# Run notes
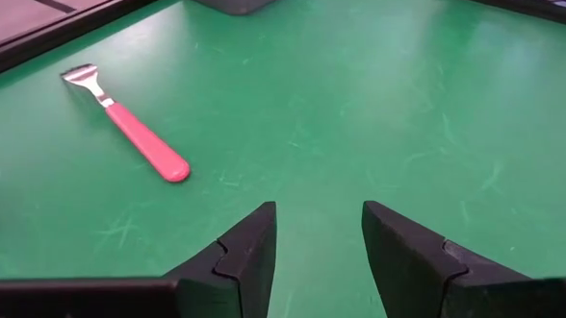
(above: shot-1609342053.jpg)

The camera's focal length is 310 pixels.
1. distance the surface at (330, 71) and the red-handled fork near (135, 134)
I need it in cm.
Just about 20.0 cm.
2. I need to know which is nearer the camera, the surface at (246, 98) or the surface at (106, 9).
I'd say the surface at (246, 98).
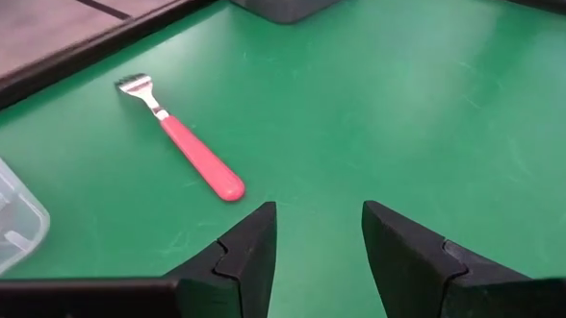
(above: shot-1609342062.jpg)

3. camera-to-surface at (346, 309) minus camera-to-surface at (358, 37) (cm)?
Something like -19.5 cm.
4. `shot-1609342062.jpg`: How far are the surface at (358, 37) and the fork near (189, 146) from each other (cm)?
Roughly 24.8 cm in a straight line.
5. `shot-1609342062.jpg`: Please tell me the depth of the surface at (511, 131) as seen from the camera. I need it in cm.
Somewhere near 27.1 cm.
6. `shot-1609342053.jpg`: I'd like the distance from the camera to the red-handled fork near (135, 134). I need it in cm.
The camera is 24.9 cm from the red-handled fork near (135, 134).
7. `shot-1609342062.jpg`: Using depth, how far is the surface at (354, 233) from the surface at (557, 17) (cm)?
roughly 44.6 cm
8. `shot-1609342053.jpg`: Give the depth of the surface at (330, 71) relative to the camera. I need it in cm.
Somewhere near 33.0 cm.
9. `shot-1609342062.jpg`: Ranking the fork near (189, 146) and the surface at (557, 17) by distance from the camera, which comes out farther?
The surface at (557, 17) lies farther out.
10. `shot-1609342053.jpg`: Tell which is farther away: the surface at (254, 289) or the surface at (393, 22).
The surface at (393, 22) is more distant.
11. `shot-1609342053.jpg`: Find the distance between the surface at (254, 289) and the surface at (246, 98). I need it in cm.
Best guess: 24.5 cm.
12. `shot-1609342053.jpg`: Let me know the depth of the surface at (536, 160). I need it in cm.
The depth is 25.6 cm.
